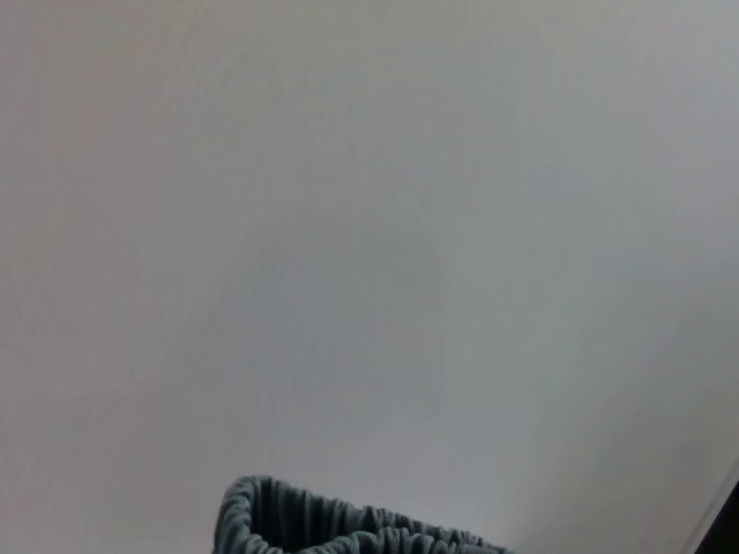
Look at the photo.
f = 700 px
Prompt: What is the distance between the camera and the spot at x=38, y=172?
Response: Looks like 335 mm.

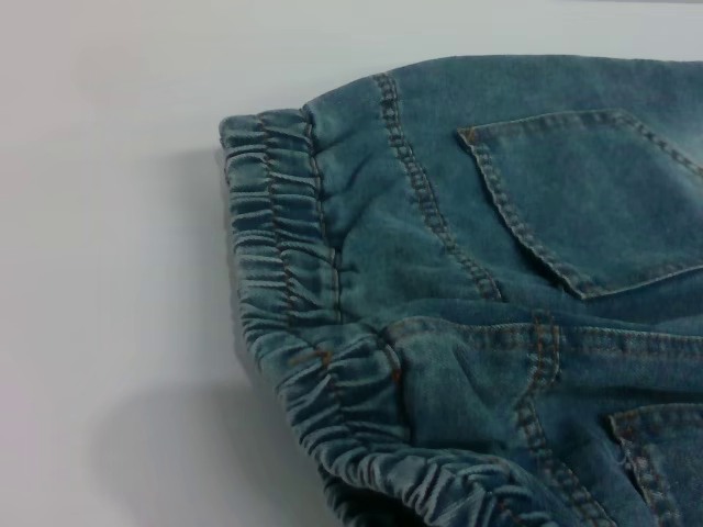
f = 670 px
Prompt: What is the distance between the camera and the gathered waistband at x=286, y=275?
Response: Looks like 267 mm.

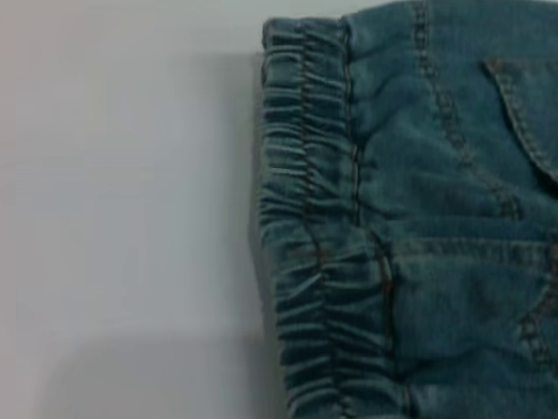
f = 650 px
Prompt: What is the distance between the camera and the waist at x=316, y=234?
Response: Looks like 248 mm.

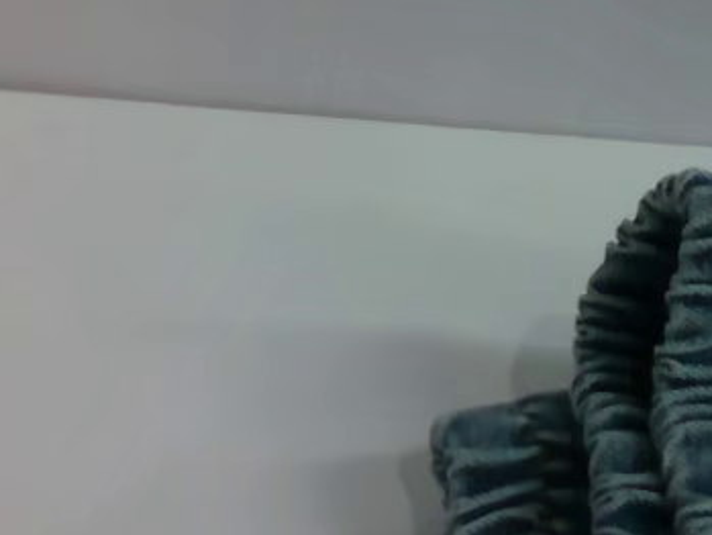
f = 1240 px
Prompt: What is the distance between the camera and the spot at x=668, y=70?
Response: Looks like 333 mm.

